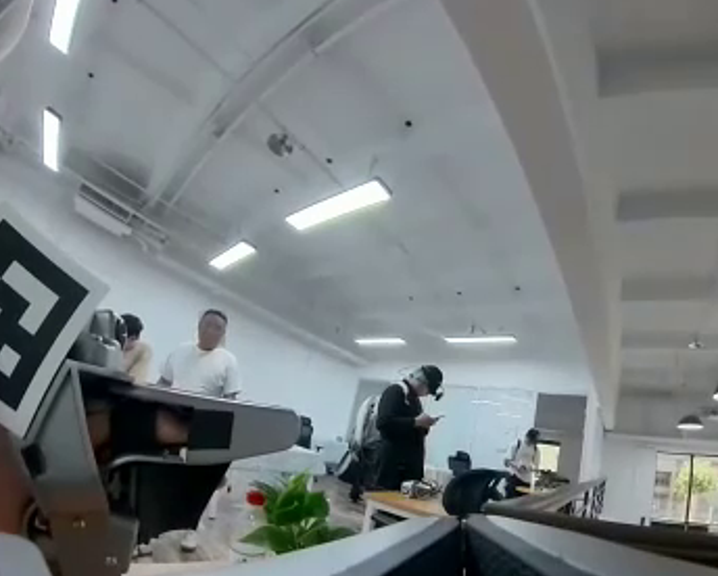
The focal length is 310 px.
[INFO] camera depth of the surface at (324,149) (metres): 3.50
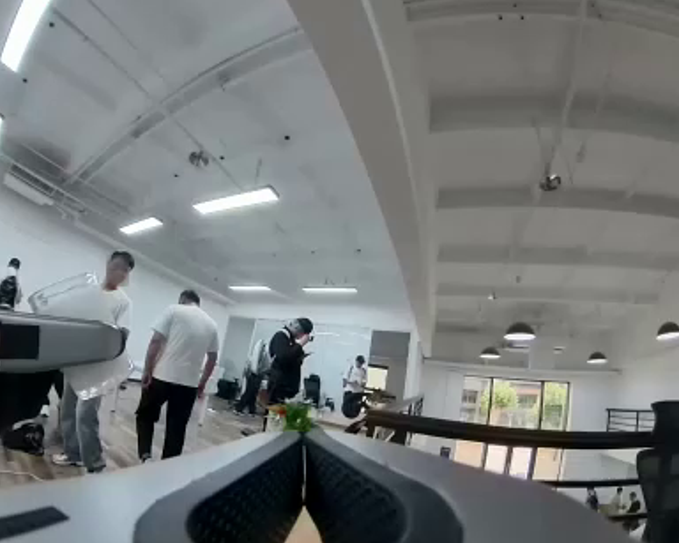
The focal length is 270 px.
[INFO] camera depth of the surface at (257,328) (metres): 6.67
